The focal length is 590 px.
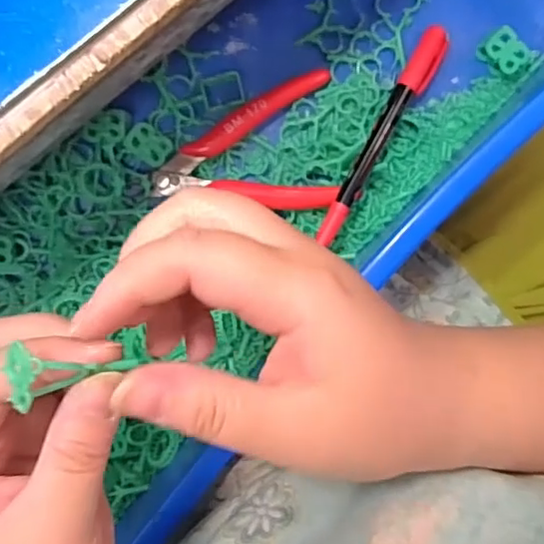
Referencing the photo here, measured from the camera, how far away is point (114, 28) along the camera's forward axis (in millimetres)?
204

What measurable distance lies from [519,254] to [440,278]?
0.05 metres

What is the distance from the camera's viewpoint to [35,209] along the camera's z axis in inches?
12.79

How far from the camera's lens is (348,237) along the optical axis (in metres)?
0.34

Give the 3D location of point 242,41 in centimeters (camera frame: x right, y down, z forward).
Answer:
(-1.7, -13.2, 33.3)

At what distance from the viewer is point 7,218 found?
13.12 inches

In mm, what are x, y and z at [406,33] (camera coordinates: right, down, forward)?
(77, -137, 332)

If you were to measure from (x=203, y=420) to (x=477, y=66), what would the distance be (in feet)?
0.89

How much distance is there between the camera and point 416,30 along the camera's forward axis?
13.09 inches

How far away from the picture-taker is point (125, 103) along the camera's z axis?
32.9 cm

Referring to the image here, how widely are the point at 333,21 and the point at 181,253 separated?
0.741ft

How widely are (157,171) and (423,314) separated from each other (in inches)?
7.00

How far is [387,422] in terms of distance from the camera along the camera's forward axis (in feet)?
0.57

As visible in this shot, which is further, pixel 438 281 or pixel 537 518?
pixel 438 281

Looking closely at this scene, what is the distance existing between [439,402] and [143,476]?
217 millimetres

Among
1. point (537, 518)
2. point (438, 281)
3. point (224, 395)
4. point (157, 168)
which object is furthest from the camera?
point (438, 281)

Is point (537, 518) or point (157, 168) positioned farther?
point (157, 168)

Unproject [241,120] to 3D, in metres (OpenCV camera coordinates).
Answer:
(-0.017, -0.084, 0.324)

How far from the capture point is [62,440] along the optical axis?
17.3 cm

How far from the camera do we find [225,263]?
0.530 feet

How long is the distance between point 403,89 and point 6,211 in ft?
0.76

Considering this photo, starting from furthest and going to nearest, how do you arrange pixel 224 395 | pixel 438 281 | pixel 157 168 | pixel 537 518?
pixel 438 281 > pixel 157 168 > pixel 537 518 > pixel 224 395
